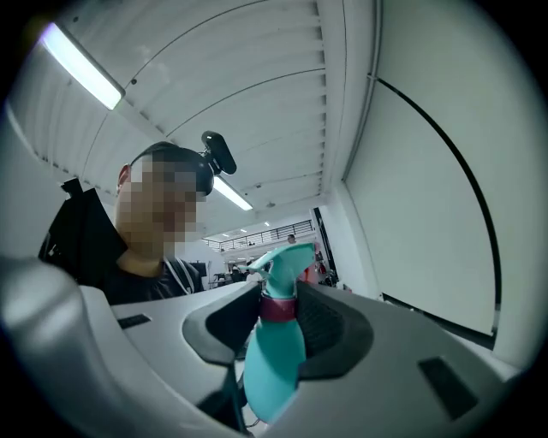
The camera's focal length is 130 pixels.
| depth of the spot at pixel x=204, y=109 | 0.98 metres |
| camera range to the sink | not visible |
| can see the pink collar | yes |
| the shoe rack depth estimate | shoe rack not found |
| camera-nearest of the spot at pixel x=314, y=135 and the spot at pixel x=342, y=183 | the spot at pixel x=314, y=135 |
